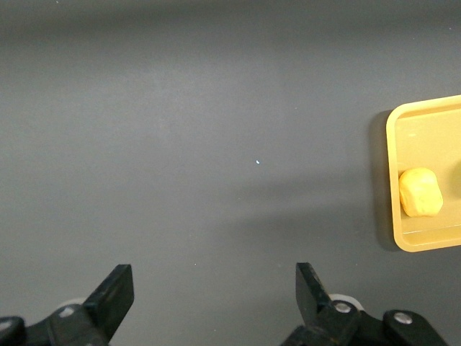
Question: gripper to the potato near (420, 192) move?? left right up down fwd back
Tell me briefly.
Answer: 325 mm to the right, 8 mm up and 302 mm forward.

